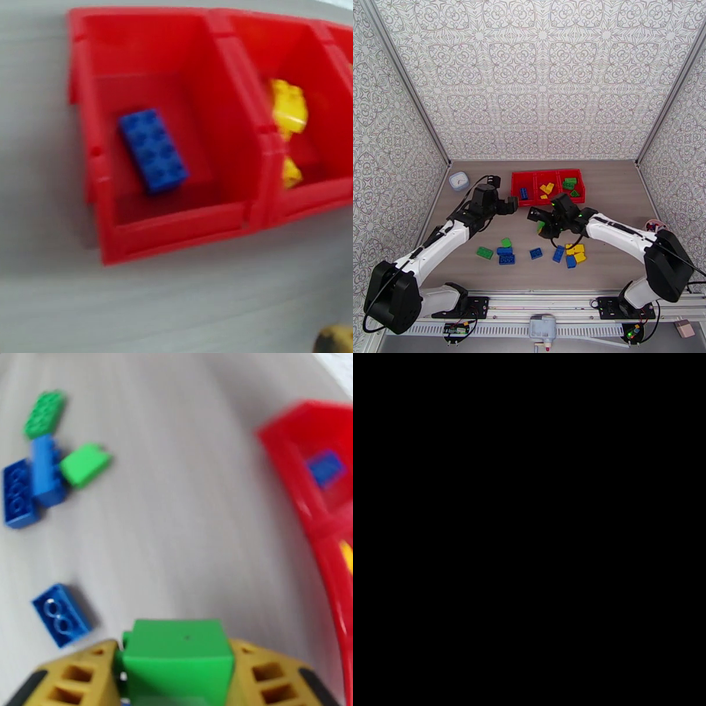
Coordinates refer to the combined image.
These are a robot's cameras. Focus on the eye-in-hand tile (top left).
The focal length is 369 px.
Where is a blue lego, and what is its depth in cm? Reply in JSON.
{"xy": [154, 150], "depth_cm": 28.1}
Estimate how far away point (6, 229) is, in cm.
25.3
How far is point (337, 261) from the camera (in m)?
0.30
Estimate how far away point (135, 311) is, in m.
0.25
